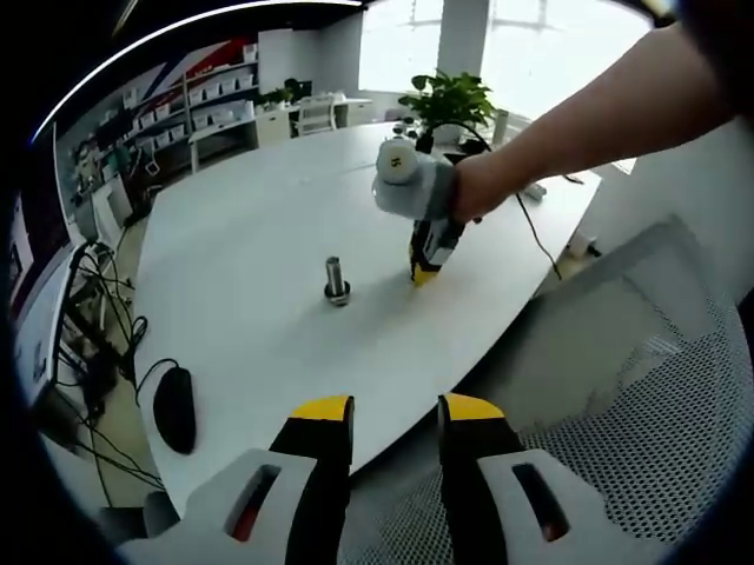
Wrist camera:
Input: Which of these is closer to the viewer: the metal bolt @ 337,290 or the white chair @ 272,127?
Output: The metal bolt.
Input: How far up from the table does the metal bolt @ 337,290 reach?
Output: 66 mm.
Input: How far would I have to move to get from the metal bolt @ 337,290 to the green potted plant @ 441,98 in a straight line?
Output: 960 mm.
